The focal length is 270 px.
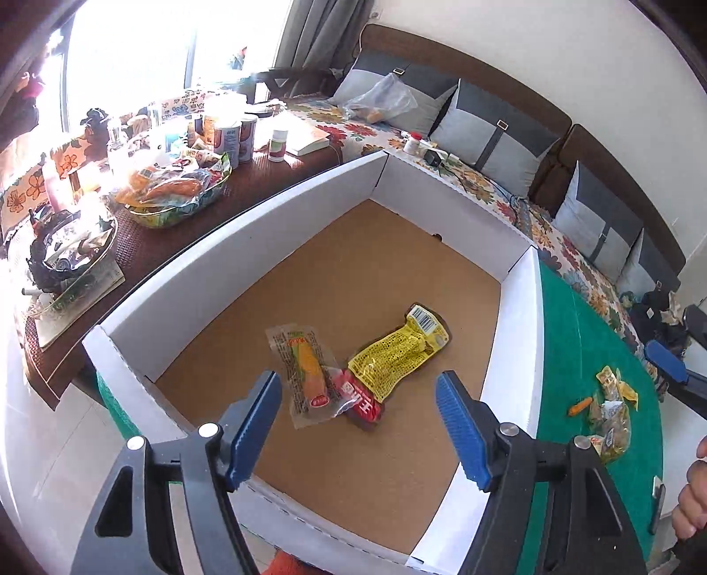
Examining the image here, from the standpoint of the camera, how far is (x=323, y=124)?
914 millimetres

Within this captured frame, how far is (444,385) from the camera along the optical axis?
0.329 ft

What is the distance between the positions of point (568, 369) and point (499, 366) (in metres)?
0.225

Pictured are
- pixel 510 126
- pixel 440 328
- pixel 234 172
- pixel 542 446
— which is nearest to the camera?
pixel 542 446

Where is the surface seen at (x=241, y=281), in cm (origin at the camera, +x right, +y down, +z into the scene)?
(-11.9, -2.3, 26.4)

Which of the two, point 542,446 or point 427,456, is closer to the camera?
point 542,446

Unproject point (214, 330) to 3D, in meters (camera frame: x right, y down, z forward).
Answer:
(-0.142, 0.026, 0.245)

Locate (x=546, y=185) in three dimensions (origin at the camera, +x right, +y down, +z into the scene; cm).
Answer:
(102.2, -63.7, 110.0)

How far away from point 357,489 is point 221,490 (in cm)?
19.4

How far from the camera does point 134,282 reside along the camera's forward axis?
1.089 feet

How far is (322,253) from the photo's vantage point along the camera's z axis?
357 millimetres

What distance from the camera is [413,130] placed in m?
1.101

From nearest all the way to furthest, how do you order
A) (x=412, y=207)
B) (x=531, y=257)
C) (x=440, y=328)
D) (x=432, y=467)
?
(x=432, y=467) < (x=440, y=328) < (x=531, y=257) < (x=412, y=207)

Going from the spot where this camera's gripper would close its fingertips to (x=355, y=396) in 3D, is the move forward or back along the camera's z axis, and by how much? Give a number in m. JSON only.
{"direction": "forward", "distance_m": 0.114}

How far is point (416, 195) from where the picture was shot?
1.368 feet

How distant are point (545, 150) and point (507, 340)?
126.3cm

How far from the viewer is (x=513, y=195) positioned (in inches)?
42.01

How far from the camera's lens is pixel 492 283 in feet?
1.440

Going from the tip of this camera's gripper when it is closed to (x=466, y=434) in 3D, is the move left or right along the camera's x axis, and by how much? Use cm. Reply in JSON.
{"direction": "right", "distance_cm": 3.6}

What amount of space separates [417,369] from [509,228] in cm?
27.2

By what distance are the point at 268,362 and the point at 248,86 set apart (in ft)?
4.385

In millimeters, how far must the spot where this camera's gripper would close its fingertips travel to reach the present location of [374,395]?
136

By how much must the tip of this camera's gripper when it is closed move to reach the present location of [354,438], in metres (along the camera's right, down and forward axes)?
(-0.002, 0.090, 0.099)

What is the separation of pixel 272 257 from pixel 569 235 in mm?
1417

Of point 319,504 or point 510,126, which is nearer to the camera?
point 319,504

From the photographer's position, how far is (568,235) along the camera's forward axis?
3.408 ft
